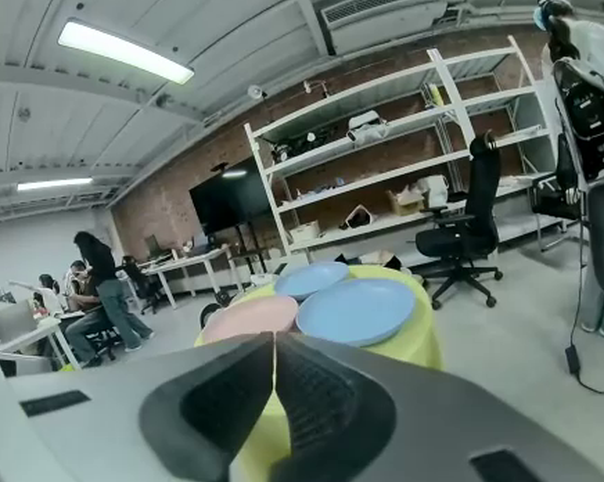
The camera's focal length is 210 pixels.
Operator: Pixel (202, 117) — depth? I need it in feet. Number only.
Robot: 8.9
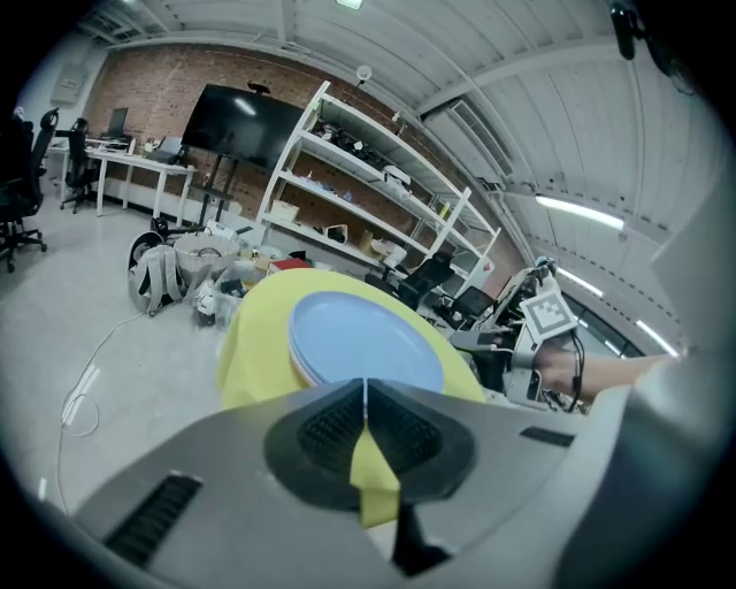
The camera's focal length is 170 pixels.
Operator: Pixel (475, 303) — depth? I need it in feet. Number only.
Robot: 7.3
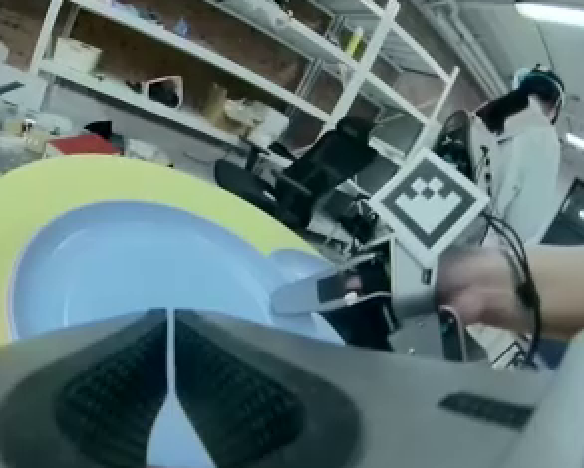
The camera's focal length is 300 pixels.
Operator: Pixel (240, 126) — depth? I need it in feet. Number only.
Robot: 6.2
